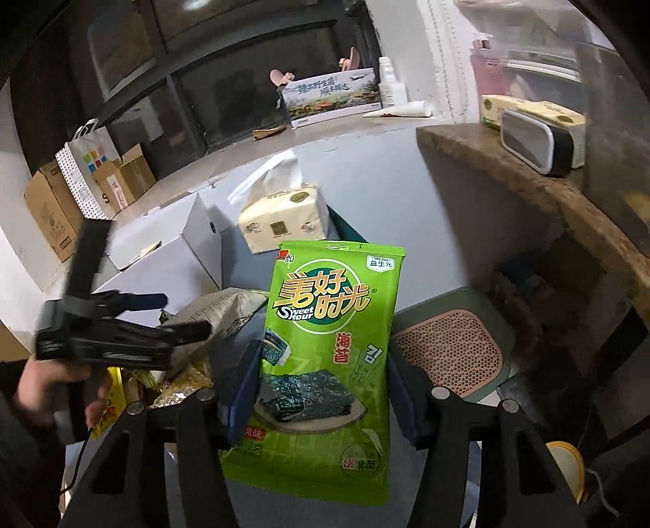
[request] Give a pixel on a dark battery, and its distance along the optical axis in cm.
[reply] I can't find the dark battery in this picture.
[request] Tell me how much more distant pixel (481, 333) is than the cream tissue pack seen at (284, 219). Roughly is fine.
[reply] 40 centimetres
